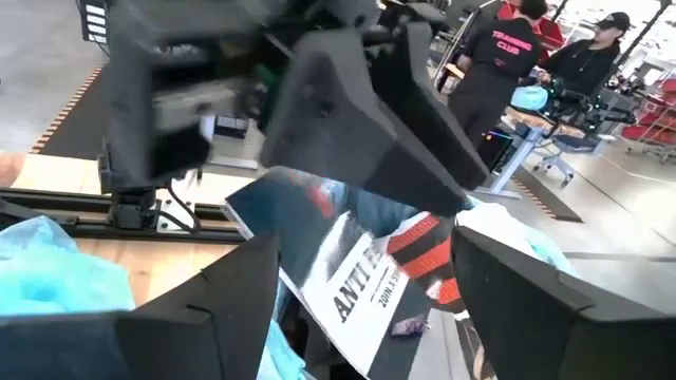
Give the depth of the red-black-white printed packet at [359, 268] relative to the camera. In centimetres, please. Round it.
Looks like 21 centimetres.
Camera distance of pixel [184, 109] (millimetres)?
It's roughly 106 millimetres from the lens.
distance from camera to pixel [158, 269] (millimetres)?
About 474 millimetres.
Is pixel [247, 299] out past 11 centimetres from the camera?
no
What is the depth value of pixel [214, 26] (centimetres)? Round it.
I'd say 10 centimetres.
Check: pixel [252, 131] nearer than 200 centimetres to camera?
no
